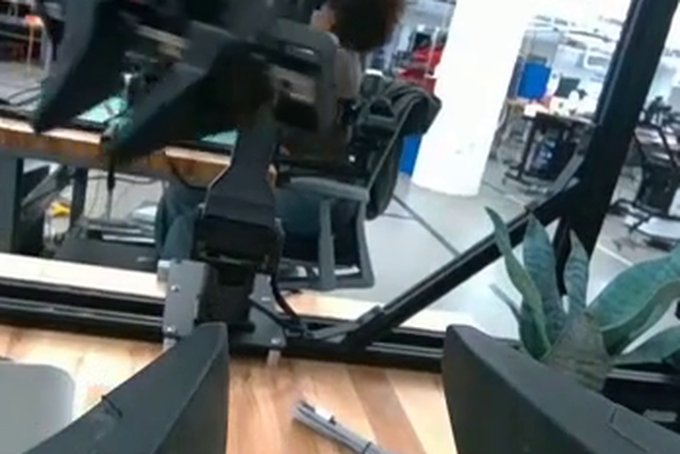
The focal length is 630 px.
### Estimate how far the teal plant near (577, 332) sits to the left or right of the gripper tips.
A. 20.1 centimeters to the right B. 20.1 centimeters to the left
A. 20.1 centimeters to the right

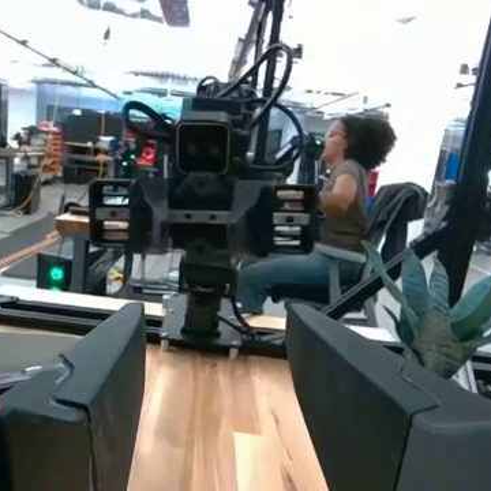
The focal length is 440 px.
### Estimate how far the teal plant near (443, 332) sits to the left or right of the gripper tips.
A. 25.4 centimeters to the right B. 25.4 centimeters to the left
A. 25.4 centimeters to the right

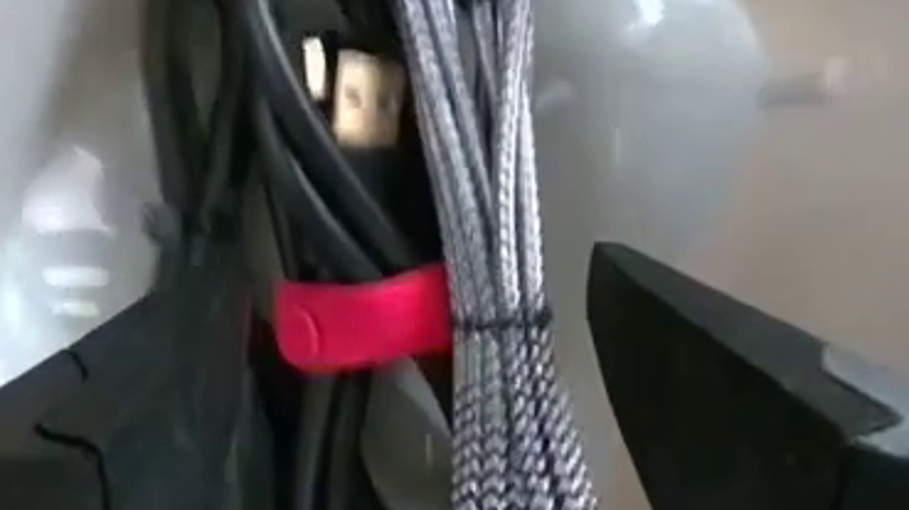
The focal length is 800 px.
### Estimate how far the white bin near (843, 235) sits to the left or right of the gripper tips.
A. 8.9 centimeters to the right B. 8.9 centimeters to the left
A. 8.9 centimeters to the right

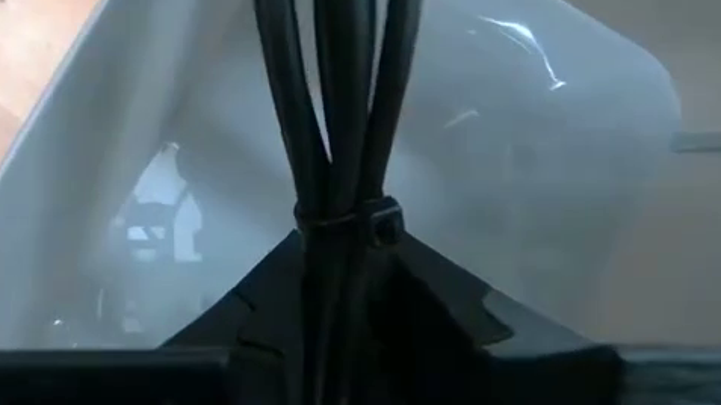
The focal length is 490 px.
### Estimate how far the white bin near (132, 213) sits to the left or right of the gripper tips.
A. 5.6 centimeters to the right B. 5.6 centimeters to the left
B. 5.6 centimeters to the left

